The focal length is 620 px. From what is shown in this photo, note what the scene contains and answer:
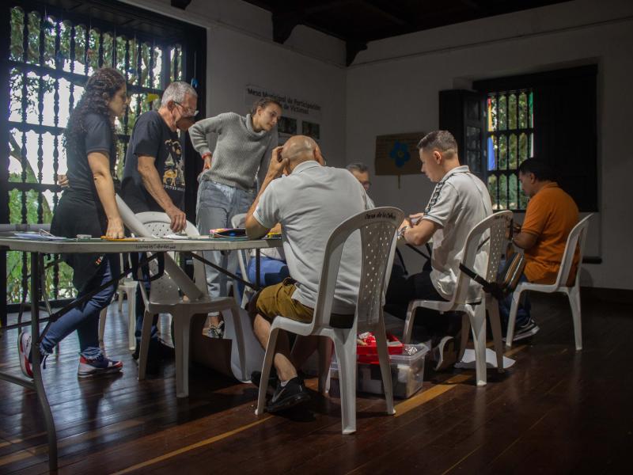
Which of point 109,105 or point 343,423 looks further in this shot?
point 109,105

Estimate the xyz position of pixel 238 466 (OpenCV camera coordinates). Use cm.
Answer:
(-26, 77, 209)

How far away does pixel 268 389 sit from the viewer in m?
2.93

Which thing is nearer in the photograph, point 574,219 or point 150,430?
point 150,430

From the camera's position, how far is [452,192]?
10.6ft

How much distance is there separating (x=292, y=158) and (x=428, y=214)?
90cm

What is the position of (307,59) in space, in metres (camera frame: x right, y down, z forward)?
(-0.12, -2.33, 8.15)

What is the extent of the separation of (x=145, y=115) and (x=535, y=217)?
269 cm

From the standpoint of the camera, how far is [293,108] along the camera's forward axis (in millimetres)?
7898

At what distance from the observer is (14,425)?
2537 mm

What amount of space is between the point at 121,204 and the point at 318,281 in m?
1.26

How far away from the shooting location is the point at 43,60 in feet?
18.4

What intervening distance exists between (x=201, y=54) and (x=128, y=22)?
85 centimetres

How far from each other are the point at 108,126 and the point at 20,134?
2.99m

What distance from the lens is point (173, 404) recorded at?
2.83 meters

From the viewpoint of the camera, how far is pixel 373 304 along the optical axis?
8.58ft

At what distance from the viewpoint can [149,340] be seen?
3349 millimetres

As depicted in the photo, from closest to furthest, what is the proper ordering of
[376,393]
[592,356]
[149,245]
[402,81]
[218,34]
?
[149,245] → [376,393] → [592,356] → [218,34] → [402,81]

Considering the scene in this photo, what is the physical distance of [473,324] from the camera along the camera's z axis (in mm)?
3196

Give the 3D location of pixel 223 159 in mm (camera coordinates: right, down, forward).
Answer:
(-654, -548, 4359)

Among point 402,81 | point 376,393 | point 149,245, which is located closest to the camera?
point 149,245

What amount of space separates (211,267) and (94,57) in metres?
3.05
